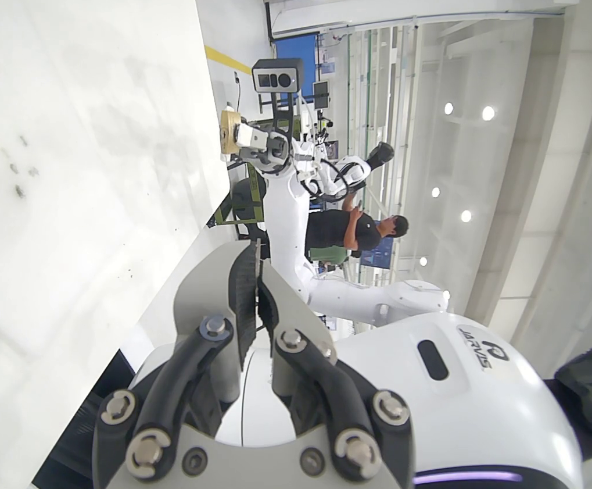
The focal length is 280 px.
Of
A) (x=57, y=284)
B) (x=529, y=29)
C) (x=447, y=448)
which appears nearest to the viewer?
(x=57, y=284)

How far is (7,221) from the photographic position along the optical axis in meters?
0.192

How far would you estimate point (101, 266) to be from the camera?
29.8 cm

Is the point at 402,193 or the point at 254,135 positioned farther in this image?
the point at 402,193

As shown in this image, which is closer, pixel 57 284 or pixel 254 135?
pixel 57 284

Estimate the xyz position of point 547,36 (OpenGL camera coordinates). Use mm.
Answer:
(3373, 2775, -3876)

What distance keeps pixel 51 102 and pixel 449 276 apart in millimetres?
6513

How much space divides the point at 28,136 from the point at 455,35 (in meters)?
6.559

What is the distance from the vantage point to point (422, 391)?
1.132 feet

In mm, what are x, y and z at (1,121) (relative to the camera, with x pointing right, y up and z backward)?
(-236, 102, -190)

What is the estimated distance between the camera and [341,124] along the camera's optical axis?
6.180 meters

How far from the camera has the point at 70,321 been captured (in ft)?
0.814

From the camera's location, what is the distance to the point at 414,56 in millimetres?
5261

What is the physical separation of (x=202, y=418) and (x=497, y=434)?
355mm

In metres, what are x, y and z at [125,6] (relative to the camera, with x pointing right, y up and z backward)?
(-0.238, 0.339, -0.369)

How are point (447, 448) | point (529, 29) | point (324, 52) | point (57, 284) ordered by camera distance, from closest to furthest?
1. point (57, 284)
2. point (447, 448)
3. point (529, 29)
4. point (324, 52)

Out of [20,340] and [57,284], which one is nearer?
[20,340]

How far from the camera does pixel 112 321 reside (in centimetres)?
31.1

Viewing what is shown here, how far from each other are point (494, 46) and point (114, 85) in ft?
19.632

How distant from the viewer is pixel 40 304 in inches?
8.51

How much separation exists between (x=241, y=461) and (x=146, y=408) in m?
0.027

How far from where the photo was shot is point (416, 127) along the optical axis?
570.6 cm

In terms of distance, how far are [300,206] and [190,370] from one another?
19.53 inches
